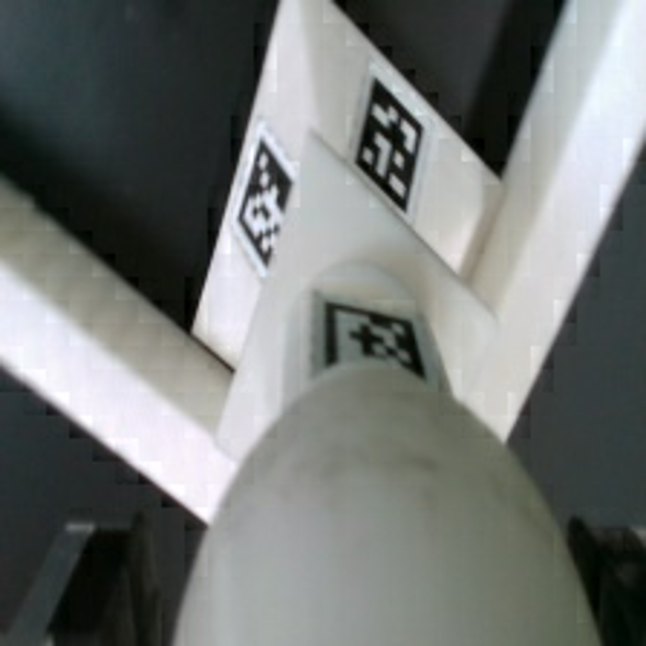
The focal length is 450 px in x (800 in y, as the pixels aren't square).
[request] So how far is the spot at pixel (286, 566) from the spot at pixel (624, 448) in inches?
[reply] 8.0 inches.
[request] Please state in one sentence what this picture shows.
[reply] The picture shows a smooth, rounded, pale object in the foreground, in front of a white angular structure bearing black-and-white square markers.
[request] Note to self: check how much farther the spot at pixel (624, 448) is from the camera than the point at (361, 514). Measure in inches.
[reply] 6.0 inches.
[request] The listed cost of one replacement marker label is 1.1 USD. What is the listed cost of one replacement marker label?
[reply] 1.1 USD
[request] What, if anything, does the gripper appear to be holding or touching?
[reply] Possibly the rounded, pale object; contact is unclear.
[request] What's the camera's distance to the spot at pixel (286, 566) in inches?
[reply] 1.9 inches.
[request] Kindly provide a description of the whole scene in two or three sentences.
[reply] A large, rounded, off-white object occupies the lower centre of the view, with dark shapes at the lower left and lower right. Behind it is a white structure with flat panels and long bars extending to either side, and several black-and-white patterned markers are attached. The background is dark and largely featureless.
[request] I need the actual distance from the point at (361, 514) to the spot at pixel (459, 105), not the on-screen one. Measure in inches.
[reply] 5.4 inches.
